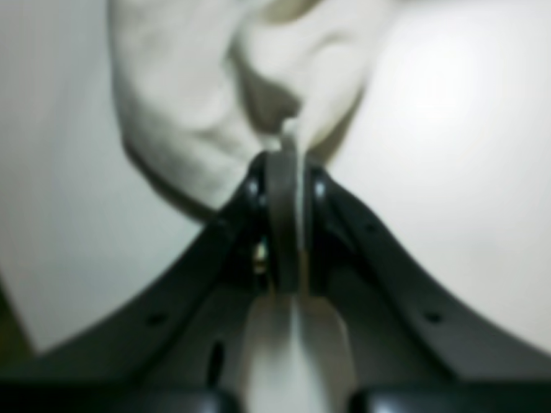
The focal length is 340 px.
[INFO] lens-to-table at (521,165) distance: 109 mm
[INFO] the surface at (121,139) depth beyond the surface at (151,312): 117 mm
[INFO] the surface at (151,312) / the table at (521,165) distance: 120 mm
[INFO] the surface at (127,191) distance from viewpoint: 170 mm
[INFO] viewer distance to the surface at (298,395): 117 mm
[INFO] which nearer the surface at (17,121) or the surface at (376,355): The surface at (376,355)
